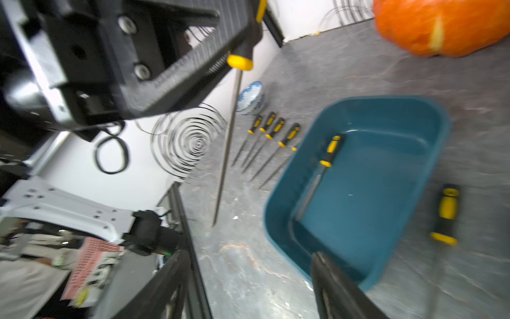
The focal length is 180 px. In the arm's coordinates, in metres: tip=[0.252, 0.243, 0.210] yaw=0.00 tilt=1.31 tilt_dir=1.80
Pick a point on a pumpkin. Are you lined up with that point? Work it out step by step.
Pumpkin: at (449, 28)
Spot straight below the gripper: (362, 304)
Gap right in the image ≈ 0.220 m
Gap up in the image ≈ 0.238 m
Image right, in the arm's axes = (cos(yaw), sin(yaw)) = (cos(0.00), sin(0.00)) = (1.000, 0.000)
Image up, in the arm's axes = (-sin(yaw), cos(yaw)) = (0.000, 1.000)
Move = gap right · image right + gap up · image up = 0.220 · (1.000, 0.000) + 0.238 · (0.000, 1.000) = (0.220, 0.238) m
New position = tip + move = (0.252, 0.243) + (0.220, 0.238) = (0.472, 0.481) m
Length of the move = √(0.220² + 0.238²) = 0.324 m
Lined up (within 0.02 m)? 0.324 ≥ 0.02, so no
